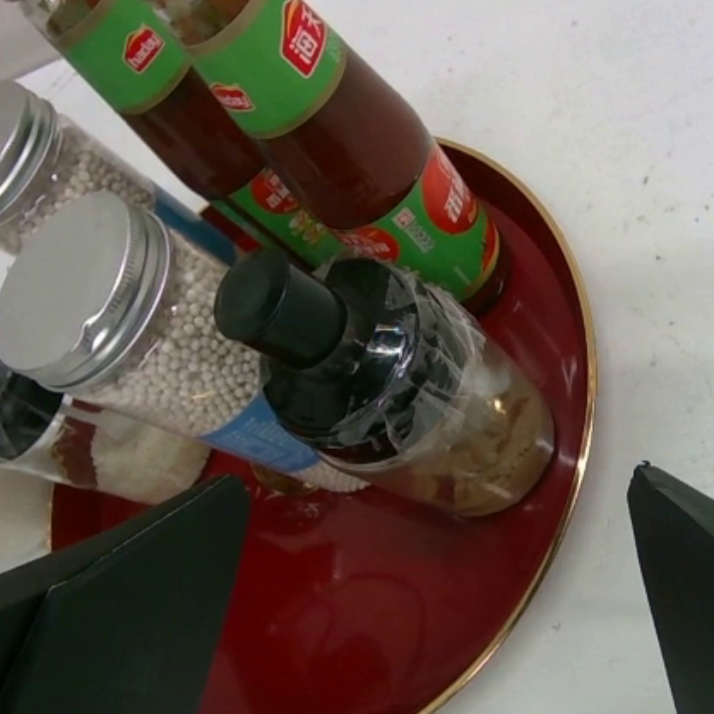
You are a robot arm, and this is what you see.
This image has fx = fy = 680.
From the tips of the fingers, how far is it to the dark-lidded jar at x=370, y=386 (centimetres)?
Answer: Roughly 4 cm.
